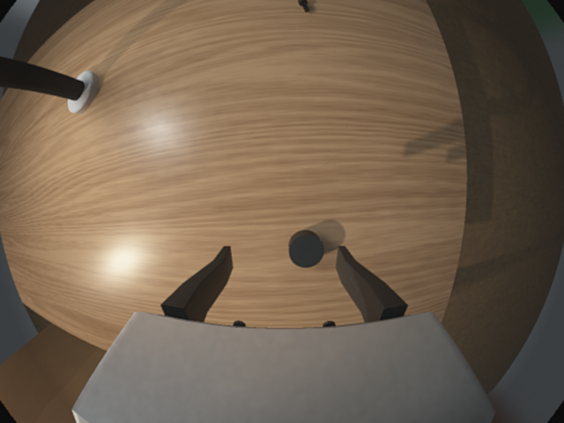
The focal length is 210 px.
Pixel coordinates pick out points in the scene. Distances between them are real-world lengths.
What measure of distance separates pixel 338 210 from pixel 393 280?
0.159 m

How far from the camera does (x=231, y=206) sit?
0.283 m

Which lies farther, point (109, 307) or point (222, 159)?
point (109, 307)

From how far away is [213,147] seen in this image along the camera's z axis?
0.881 ft

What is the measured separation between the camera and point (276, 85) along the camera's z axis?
0.254 meters

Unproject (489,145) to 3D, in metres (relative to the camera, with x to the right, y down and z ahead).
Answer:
(1.448, -0.458, 0.908)

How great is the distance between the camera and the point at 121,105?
0.830 ft

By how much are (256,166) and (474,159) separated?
1.463 m

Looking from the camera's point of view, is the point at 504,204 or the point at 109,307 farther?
the point at 504,204

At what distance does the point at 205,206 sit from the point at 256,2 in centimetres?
34.9

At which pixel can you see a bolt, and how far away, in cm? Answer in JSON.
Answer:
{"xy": [304, 4], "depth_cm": 21.6}

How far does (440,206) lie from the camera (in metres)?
0.281

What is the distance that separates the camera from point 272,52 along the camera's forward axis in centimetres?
24.4

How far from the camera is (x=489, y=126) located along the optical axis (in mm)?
883

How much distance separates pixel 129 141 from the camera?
26.5 cm

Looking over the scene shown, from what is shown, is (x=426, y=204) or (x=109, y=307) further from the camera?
(x=109, y=307)

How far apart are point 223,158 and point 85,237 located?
346 millimetres

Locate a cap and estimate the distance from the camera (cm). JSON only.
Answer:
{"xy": [306, 248], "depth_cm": 26.7}

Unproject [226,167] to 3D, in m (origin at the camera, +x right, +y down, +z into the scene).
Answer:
(-0.074, -0.059, 0.273)
